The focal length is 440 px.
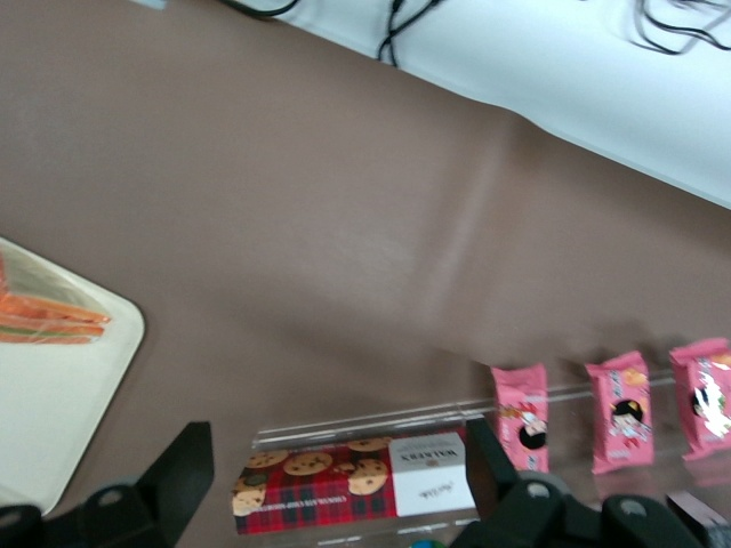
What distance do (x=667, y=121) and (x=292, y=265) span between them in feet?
1.53

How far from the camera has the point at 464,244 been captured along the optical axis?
0.51 metres

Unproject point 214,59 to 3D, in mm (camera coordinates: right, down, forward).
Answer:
(-181, -249, 506)

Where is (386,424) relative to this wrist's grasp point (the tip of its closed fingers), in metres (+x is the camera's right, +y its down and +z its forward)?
(0.028, 0.116, 0.342)

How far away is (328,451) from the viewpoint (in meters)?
0.45

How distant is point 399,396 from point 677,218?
1.278 feet

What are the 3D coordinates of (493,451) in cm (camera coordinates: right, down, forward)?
(3.3, 4.7, 11.6)

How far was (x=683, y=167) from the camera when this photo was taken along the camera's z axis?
1.678 ft

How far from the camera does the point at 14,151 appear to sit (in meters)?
0.50

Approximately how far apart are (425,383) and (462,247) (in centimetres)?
16.2

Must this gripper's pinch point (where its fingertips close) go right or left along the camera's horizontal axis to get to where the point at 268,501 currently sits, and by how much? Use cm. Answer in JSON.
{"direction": "left", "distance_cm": 8.0}

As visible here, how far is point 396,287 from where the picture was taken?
0.51 m

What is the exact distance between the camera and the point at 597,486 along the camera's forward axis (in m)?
0.50

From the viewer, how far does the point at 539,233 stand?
0.51m

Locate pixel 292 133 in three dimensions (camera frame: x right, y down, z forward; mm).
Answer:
(-89, -163, 506)

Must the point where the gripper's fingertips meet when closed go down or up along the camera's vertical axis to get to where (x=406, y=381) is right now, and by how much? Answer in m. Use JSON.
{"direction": "down", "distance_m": 0.069}

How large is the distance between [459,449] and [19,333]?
431 millimetres

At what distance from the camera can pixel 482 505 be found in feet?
0.38

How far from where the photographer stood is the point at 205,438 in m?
0.13

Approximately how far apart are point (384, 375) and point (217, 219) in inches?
10.26

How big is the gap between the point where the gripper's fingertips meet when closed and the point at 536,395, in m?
0.34

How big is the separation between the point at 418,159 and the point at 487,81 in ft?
0.40
